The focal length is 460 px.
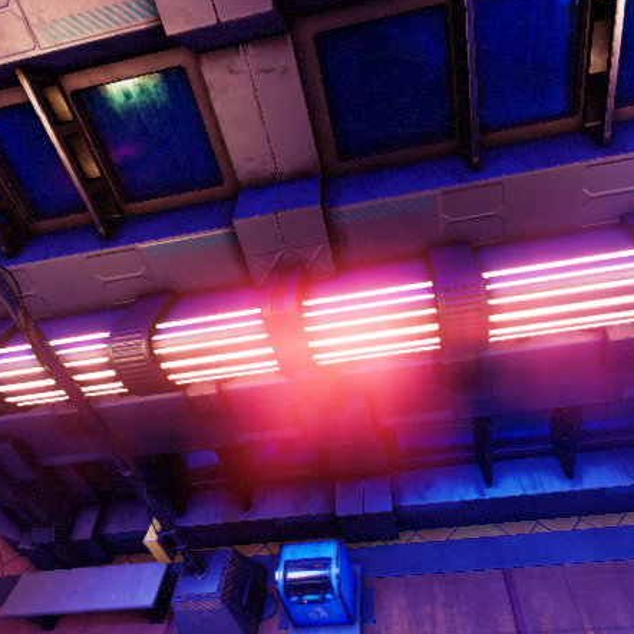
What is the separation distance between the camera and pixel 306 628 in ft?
20.2

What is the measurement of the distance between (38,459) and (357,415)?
15.7ft

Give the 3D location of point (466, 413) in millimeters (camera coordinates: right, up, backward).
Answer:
(1936, -1247, -5703)

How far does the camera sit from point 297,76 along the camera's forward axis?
4317 mm

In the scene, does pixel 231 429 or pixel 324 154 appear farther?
pixel 231 429

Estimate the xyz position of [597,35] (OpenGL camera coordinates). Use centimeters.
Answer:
(244, 244, -391)

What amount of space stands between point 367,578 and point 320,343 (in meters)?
4.42

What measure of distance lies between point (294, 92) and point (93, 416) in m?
3.73

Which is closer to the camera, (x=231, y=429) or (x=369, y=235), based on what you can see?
(x=369, y=235)

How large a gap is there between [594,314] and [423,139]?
7.90ft

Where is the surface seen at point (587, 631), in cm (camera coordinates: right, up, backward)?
(340, -396, -533)

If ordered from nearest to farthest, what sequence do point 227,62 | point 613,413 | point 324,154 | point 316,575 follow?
1. point 227,62
2. point 324,154
3. point 316,575
4. point 613,413

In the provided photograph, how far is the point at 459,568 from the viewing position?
6.38 metres

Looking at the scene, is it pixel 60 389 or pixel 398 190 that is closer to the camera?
pixel 398 190

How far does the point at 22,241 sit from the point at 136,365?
2.23 metres

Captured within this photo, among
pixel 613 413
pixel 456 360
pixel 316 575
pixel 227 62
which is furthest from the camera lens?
pixel 613 413

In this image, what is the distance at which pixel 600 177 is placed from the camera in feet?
13.3

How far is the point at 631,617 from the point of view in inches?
210

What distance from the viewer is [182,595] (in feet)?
20.0

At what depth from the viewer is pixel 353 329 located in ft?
13.8

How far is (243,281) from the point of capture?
5.02 m

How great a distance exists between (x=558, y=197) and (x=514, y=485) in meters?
4.39

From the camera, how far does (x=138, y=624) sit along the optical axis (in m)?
6.99
